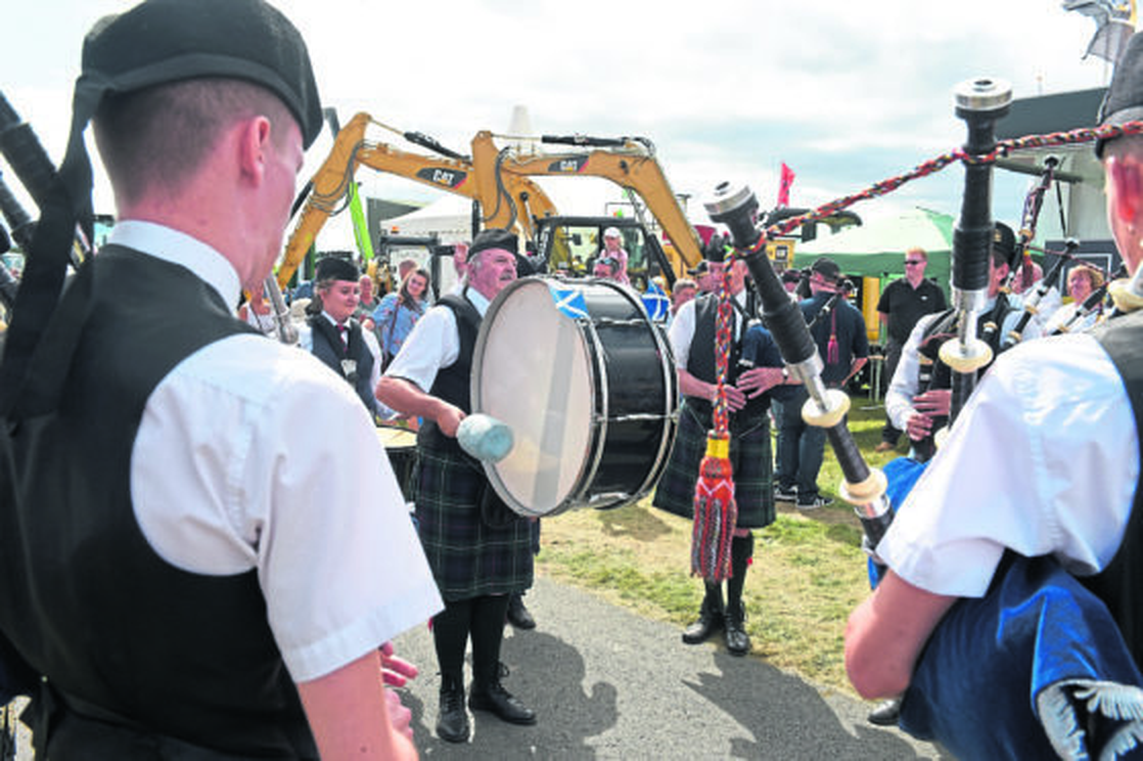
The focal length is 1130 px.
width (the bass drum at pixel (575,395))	0.73 meters.
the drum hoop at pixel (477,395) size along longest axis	0.75 meters.
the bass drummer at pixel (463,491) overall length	1.71 meters.
